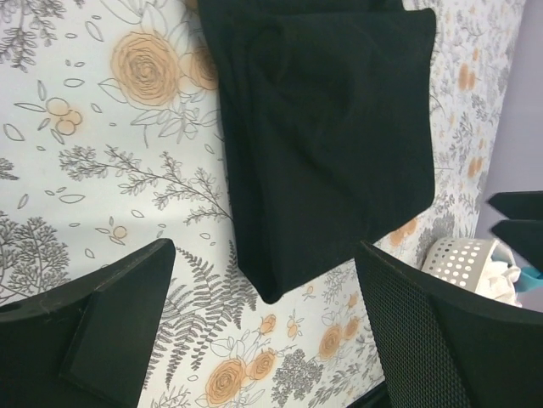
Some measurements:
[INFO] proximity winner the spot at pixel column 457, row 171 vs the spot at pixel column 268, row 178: the spot at pixel column 268, row 178
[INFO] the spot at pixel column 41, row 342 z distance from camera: 64 millimetres
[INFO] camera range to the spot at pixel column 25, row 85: 149 millimetres
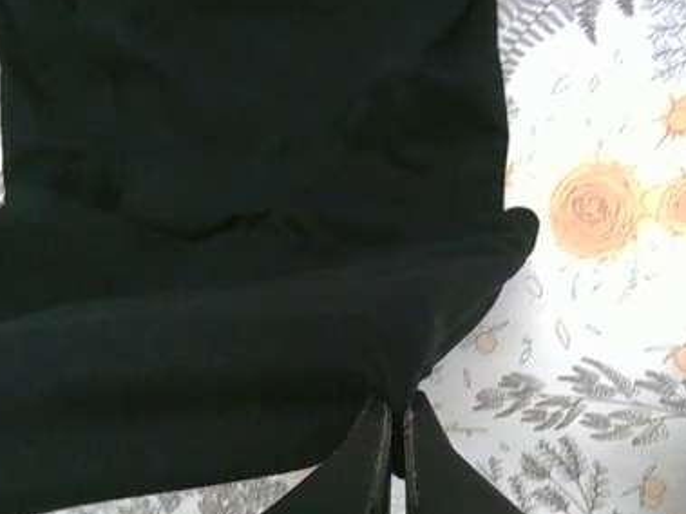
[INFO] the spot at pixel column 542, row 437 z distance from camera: 312 millimetres
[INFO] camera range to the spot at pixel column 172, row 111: 348 millimetres
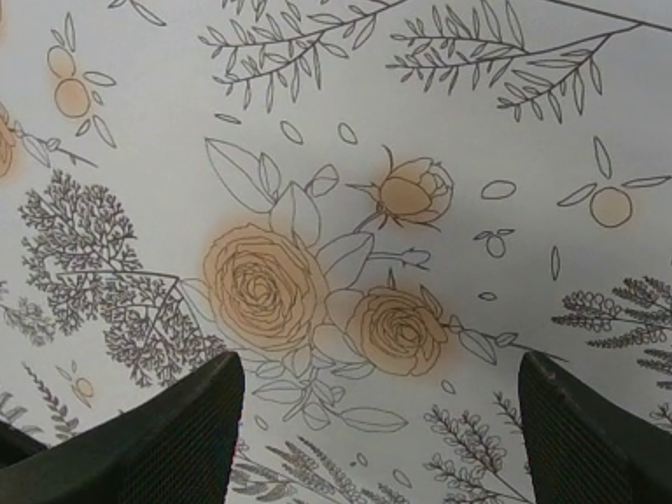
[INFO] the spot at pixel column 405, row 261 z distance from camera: 176 millimetres
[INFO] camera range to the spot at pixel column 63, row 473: 84 millimetres
